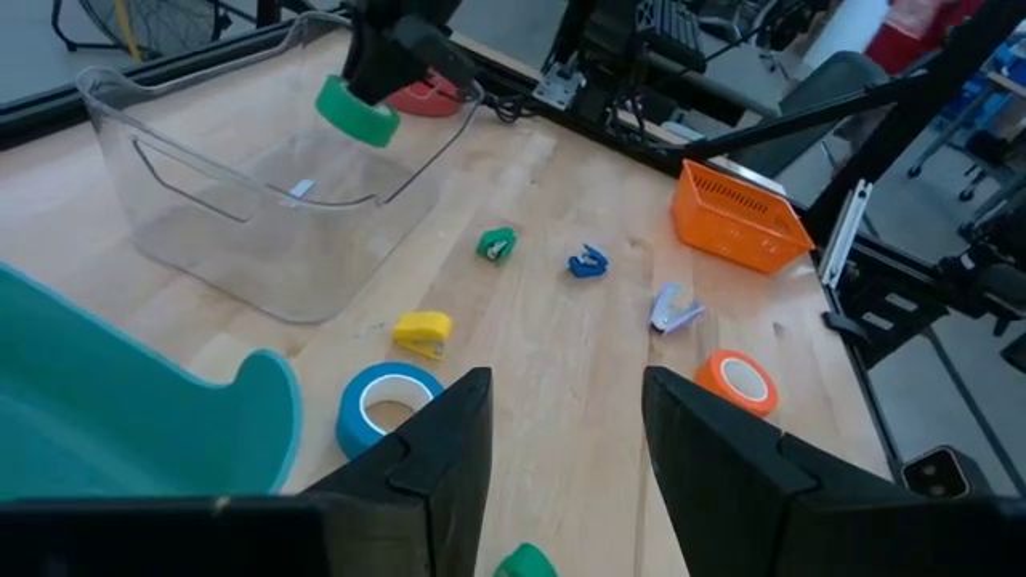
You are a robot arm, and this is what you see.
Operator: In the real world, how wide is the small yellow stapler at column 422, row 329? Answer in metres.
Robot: Around 0.036 m.
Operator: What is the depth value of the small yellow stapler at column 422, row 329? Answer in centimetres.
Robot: Around 34.0 cm.
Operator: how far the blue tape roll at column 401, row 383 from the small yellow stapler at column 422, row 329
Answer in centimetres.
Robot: Around 4.7 cm.
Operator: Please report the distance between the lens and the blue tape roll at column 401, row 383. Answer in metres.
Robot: Around 0.303 m.
